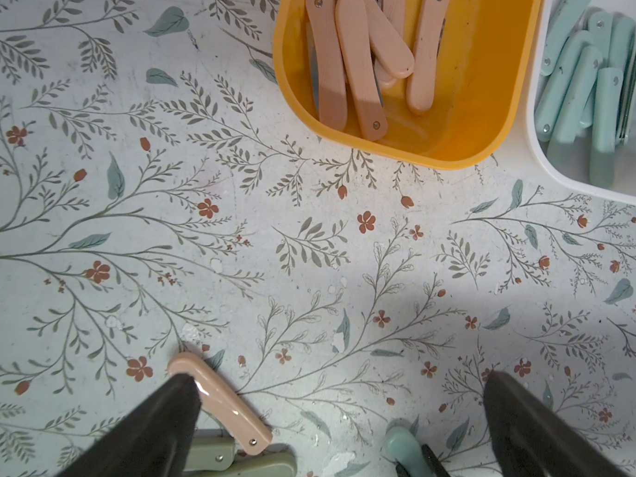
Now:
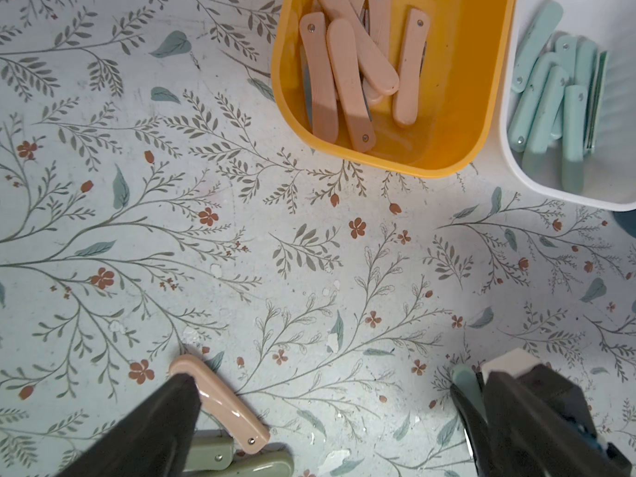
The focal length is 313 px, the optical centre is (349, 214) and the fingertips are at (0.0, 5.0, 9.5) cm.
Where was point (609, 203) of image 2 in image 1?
out of view
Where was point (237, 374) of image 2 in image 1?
[239, 373]
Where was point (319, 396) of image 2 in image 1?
[324, 397]
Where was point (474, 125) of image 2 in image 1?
[496, 113]
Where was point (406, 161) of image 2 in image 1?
[420, 151]
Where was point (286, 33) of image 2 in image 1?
[290, 9]
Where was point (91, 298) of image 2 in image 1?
[86, 292]
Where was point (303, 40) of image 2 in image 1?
[309, 16]
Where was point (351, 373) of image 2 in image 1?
[358, 374]
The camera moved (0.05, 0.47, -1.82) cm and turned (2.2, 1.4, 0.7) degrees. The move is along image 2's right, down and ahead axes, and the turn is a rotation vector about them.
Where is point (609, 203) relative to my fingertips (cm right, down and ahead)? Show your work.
Match in image 1: out of view, so can't triangulate
Depth by eye ≈ 24.9 cm
Right of the camera ≈ 20.9 cm
Down from the camera ≈ -0.8 cm
From the fingertips = (right, down, depth) - fingertips = (20.9, -0.8, 24.9) - (0.0, 5.0, 9.5) = (20.9, -5.8, 15.4) cm
Between the fingers? no
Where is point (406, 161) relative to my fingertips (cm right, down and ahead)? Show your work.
Match in image 1: (420, 151)
Lens distortion: small
Corrected for the turn = (420, 151) rotated by (-2.2, -1.4, -0.7) degrees = (411, 163)
Shift in x = 411 - 406 = 5 px, too small to triangulate
Depth by eye ≈ 28.4 cm
Right of the camera ≈ 5.2 cm
Down from the camera ≈ -4.5 cm
From the fingertips = (right, down, depth) - fingertips = (5.2, -4.5, 28.4) - (0.0, 5.0, 9.5) = (5.2, -9.5, 18.9) cm
Between the fingers? no
